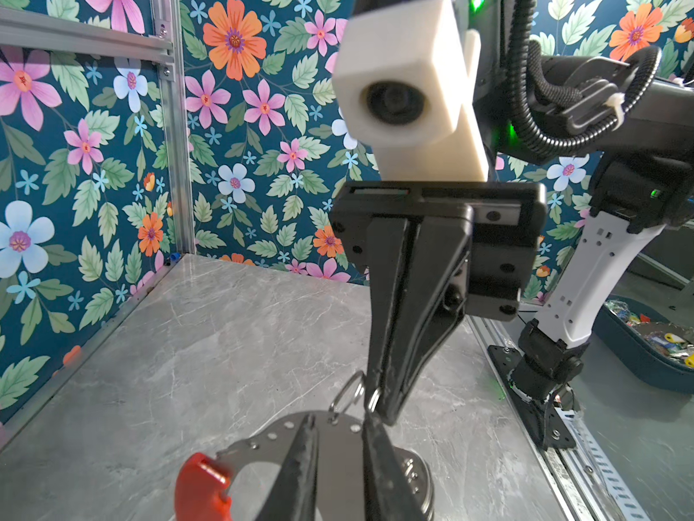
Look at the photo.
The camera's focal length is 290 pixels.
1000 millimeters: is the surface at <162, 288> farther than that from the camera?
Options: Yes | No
No
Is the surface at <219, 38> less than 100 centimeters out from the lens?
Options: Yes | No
Yes
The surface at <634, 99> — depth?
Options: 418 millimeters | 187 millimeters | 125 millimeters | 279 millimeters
187 millimeters
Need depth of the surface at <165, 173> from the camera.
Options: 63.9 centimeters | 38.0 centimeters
63.9 centimeters
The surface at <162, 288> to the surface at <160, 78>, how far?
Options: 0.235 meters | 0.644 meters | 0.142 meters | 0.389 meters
0.389 meters
